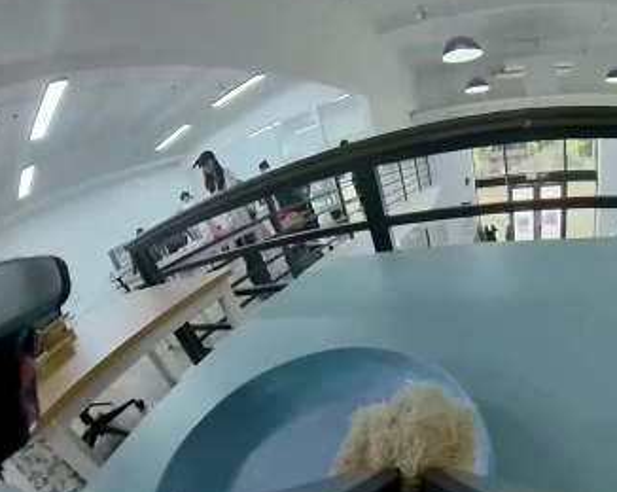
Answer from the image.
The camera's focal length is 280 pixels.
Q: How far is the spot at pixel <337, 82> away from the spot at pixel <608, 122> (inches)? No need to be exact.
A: Best guess: 170 inches.
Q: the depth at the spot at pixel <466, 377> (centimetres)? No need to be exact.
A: 21 centimetres or so.
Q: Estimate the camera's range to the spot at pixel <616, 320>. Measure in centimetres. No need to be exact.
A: Approximately 17 centimetres.
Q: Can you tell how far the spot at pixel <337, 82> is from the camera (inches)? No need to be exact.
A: 165 inches, roughly.
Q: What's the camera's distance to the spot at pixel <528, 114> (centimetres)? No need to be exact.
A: It's 54 centimetres away.
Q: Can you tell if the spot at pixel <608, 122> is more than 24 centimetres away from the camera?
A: yes
